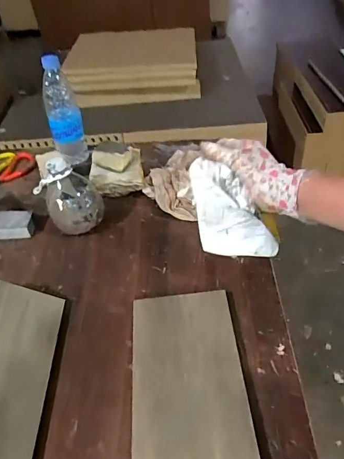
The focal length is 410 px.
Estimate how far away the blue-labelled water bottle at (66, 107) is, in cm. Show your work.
Endpoints: (48, 53), (77, 171)
Actual size ≈ 24.8 cm
Apparent size = √((77 − 48)² + (171 − 53)²) = 122 px
Distance = focal length × actual size / apparent size = 410 × 24.8 / 122 = 83.3 cm
